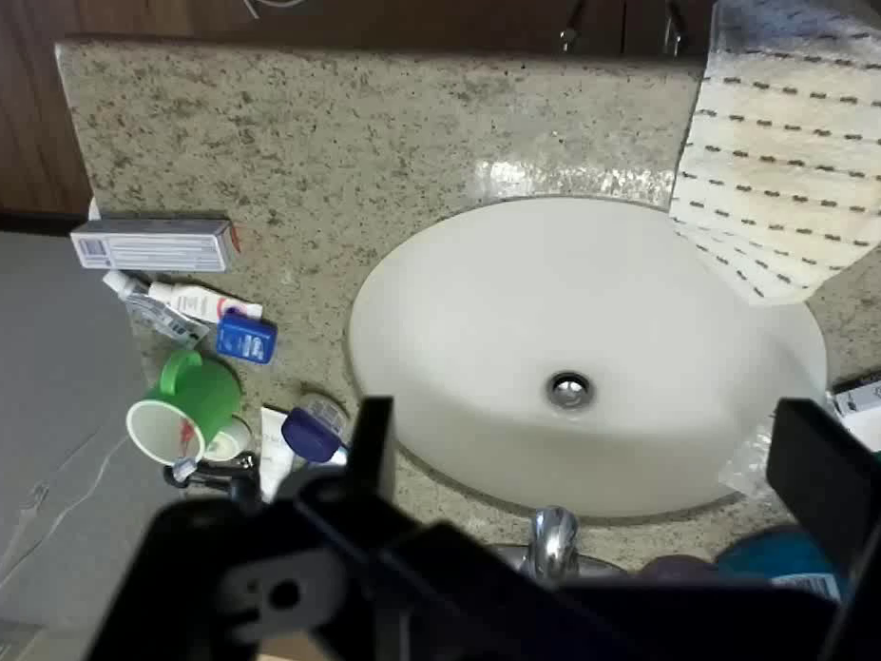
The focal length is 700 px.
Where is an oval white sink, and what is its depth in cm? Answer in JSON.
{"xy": [484, 315], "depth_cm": 63.0}
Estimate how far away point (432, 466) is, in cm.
72.7
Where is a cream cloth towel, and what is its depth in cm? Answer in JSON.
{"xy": [825, 181], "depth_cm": 46.1}
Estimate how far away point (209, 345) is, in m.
0.68
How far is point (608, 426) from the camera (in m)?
0.66
